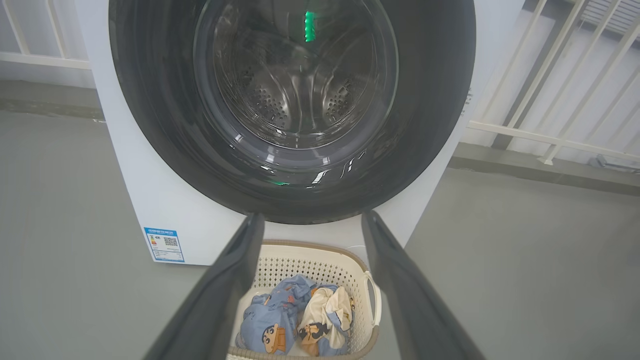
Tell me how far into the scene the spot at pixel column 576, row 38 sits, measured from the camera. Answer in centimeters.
104.4 centimetres
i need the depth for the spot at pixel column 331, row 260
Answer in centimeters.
54.6 centimetres
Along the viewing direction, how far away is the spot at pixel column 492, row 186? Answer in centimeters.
120.0 centimetres
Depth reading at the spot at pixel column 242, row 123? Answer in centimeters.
42.9 centimetres
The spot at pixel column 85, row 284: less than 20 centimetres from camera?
no
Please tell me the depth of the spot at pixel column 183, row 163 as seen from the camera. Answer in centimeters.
39.3 centimetres
